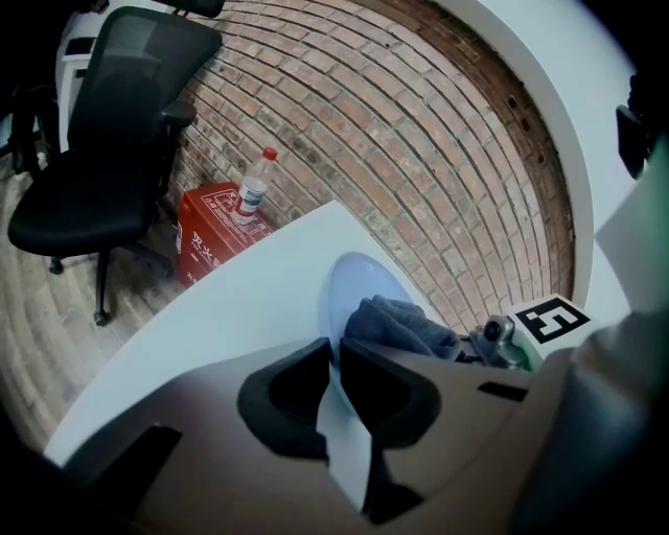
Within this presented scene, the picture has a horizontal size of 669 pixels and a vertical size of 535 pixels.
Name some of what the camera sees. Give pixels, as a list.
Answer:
- plate (353, 288)

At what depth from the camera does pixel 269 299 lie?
0.415 ft

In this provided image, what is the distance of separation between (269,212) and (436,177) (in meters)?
0.527

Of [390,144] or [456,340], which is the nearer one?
[456,340]

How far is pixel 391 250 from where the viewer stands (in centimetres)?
47.9

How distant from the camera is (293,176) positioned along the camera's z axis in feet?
1.421

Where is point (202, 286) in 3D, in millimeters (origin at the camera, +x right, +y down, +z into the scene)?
(-92, 16, 91)

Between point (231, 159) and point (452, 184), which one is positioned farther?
point (231, 159)

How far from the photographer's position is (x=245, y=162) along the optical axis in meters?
0.436

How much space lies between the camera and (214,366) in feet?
0.274

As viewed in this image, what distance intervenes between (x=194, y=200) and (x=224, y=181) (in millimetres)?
203

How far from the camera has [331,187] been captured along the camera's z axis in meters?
0.427

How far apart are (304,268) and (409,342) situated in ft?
0.437

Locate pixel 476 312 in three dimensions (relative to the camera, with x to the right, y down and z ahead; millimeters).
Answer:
(587, 202, 506)

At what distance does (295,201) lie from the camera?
0.471m

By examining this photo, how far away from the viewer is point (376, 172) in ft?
1.253

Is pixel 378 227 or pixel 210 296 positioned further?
pixel 378 227

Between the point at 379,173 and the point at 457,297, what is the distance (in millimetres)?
513
